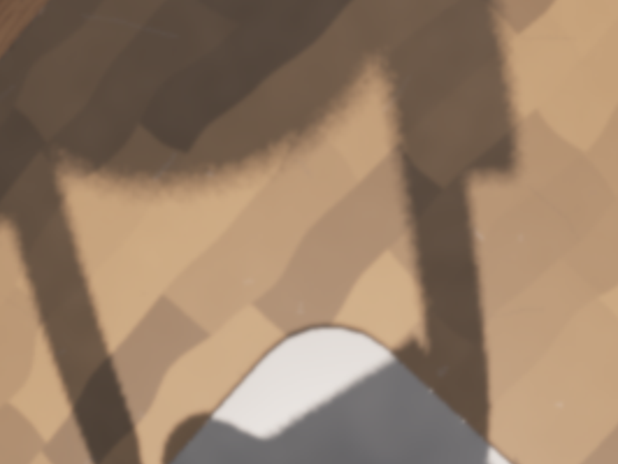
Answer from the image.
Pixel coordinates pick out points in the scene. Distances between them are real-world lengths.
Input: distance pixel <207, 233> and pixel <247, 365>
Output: ~2.7 cm.
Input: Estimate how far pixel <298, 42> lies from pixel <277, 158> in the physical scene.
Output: ~2.3 cm.
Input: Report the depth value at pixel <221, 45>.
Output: ~11.0 cm.
